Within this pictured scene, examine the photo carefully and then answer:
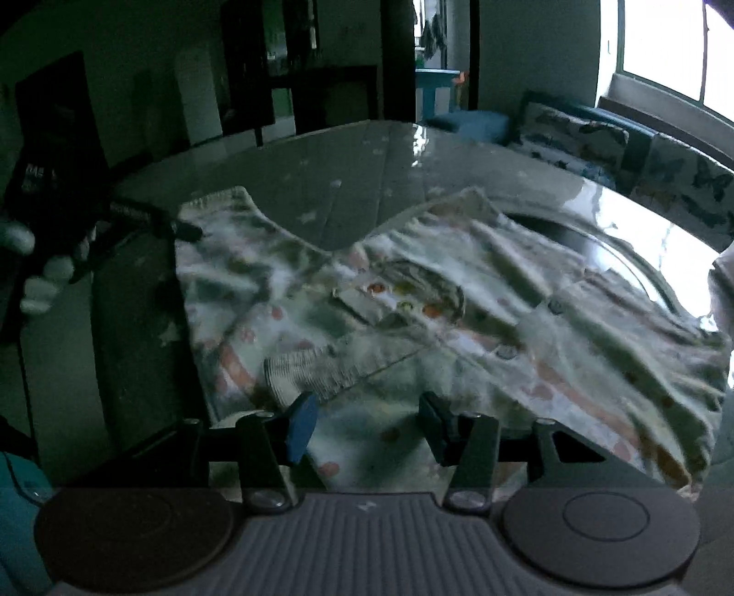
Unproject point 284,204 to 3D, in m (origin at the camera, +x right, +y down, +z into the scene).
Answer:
(-0.098, -0.135, 0.382)

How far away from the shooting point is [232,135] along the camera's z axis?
12.200ft

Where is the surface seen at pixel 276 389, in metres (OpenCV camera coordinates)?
(-0.047, 0.038, 0.172)

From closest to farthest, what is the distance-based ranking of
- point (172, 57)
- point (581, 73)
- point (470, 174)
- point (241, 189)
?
1. point (241, 189)
2. point (470, 174)
3. point (581, 73)
4. point (172, 57)

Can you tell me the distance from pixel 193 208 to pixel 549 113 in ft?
5.84

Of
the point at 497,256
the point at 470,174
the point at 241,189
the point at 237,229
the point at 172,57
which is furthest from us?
the point at 172,57

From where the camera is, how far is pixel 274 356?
0.19 metres

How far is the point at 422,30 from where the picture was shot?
274.0 centimetres

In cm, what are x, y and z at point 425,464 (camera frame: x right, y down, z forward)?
(2.7, 6.7, 14.4)

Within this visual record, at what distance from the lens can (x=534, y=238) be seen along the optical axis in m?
0.31

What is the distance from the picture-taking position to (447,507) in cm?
5.4

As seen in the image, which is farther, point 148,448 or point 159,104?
point 159,104

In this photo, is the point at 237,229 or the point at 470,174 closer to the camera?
the point at 237,229

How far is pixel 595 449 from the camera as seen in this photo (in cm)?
6.6

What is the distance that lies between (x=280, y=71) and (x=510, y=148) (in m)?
3.24

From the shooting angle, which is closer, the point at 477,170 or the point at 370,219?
the point at 370,219

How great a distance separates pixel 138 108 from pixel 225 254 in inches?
172.95

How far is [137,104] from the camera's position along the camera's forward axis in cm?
278.7

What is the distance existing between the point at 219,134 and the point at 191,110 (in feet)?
1.76

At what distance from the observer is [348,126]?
700mm

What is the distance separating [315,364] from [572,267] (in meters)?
0.24

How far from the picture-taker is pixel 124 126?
9.363ft

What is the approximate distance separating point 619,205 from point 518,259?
0.970 ft
